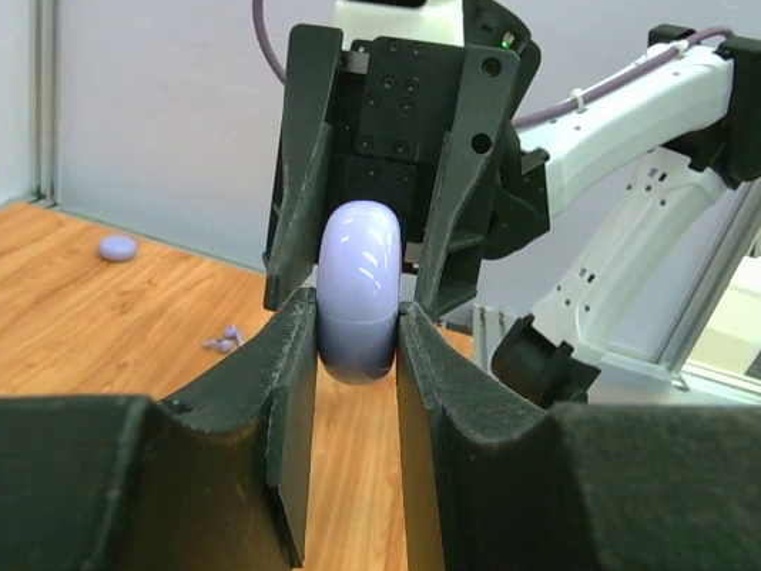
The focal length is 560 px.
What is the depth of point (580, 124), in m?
0.385
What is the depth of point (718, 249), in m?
0.746
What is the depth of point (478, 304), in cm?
86.7
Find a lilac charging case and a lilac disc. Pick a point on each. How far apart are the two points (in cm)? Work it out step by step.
Lilac charging case: pixel (358, 286), depth ≈ 12.7 cm
Lilac disc: pixel (117, 248), depth ≈ 75.0 cm
Offset across the image ≈ 32.7 cm
Depth offset = 75.0 - 12.7 = 62.3 cm
Distance = √(offset across the image² + depth offset²) = √(32.7² + 62.3²) = 70.4 cm
